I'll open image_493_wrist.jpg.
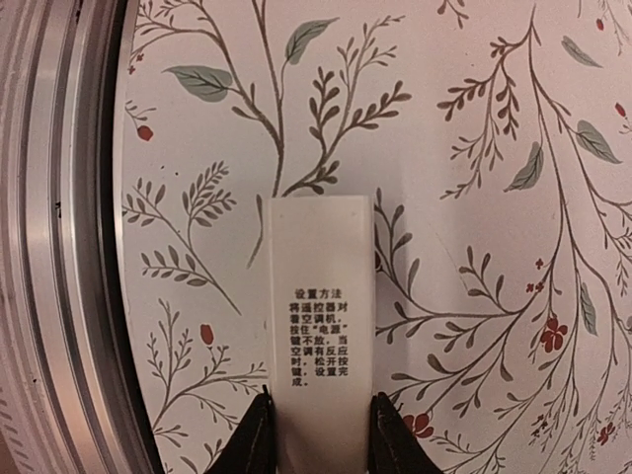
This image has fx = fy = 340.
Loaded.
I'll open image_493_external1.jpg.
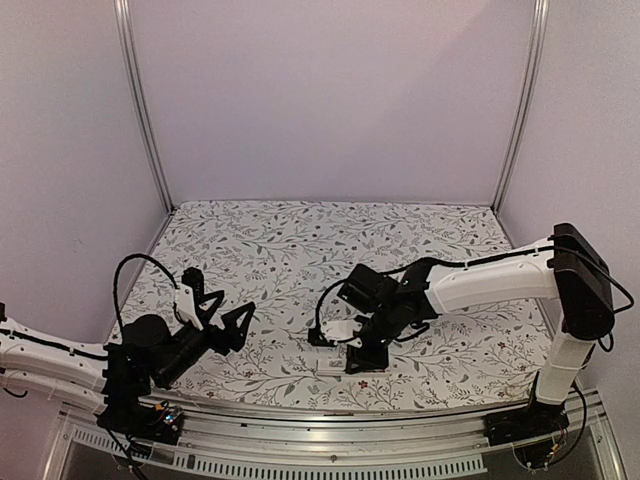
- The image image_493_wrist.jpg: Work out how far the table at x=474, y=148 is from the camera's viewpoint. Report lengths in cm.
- 11.7 centimeters
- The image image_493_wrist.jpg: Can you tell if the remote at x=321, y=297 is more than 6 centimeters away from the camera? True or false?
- true
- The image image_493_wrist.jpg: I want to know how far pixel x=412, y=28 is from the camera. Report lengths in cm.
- 11.7 centimeters
